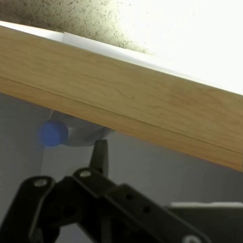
Determine the physical width of the smooth blue cap near 53,133.
A. 0.055 m
B. 0.033 m
B
What's the distance from my viewpoint to the smooth blue cap near 53,133?
A. 0.526 m
B. 0.295 m
B
